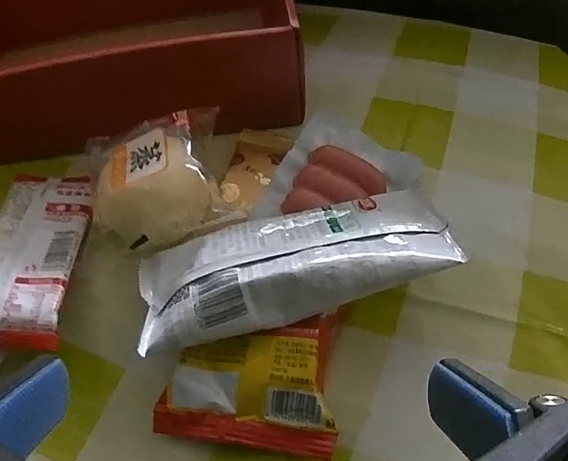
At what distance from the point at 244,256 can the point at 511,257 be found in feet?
0.45

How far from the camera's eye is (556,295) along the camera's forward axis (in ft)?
0.82

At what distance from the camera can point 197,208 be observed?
0.26 m

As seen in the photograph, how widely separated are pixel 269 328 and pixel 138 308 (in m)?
0.08

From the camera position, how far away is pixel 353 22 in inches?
16.88

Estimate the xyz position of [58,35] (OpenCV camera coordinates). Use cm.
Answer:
(-20.4, -17.9, 45.2)

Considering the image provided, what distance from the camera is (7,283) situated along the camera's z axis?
245 millimetres

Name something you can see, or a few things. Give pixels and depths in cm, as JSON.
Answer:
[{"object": "tan packet", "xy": [255, 172], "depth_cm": 30.5}, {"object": "sausage pack", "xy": [335, 172], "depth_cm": 29.1}, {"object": "wrapped bun", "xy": [150, 186], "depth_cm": 26.0}, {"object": "red-and-yellow packet", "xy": [258, 386], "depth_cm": 21.6}, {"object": "silver pouch", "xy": [286, 276], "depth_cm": 21.9}]

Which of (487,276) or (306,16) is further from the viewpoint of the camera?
(306,16)

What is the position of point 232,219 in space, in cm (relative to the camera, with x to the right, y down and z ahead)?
(-2.6, -0.6, 27.6)

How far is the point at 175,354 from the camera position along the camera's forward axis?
0.818 ft

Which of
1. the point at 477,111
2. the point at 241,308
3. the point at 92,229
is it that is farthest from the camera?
the point at 477,111

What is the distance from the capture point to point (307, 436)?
0.21m

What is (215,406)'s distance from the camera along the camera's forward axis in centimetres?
21.7

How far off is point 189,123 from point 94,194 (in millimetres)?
64

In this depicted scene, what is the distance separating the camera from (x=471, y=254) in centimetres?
27.0

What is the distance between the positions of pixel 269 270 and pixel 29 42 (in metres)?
0.38

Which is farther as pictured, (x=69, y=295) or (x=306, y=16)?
(x=306, y=16)
